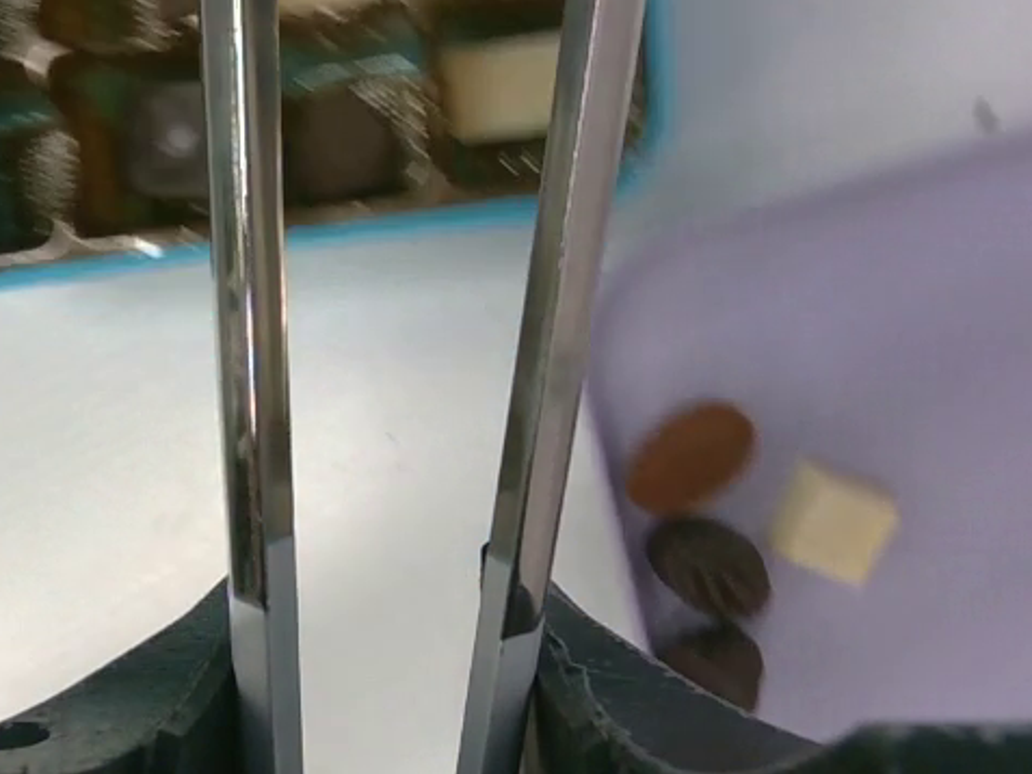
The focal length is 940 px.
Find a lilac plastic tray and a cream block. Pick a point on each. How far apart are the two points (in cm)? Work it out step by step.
Lilac plastic tray: at (907, 314), depth ≈ 24.4 cm
Cream block: at (836, 519), depth ≈ 24.5 cm
Difference in the image plane ≈ 5.7 cm
Depth difference = 24.5 − 24.4 = 0.1 cm
Straight-line distance = √(difference in the image plane² + depth difference²) = √(5.7² + 0.1²) = 5.7 cm
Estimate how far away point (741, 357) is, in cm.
25.1
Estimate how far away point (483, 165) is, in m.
0.217
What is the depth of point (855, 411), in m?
0.252
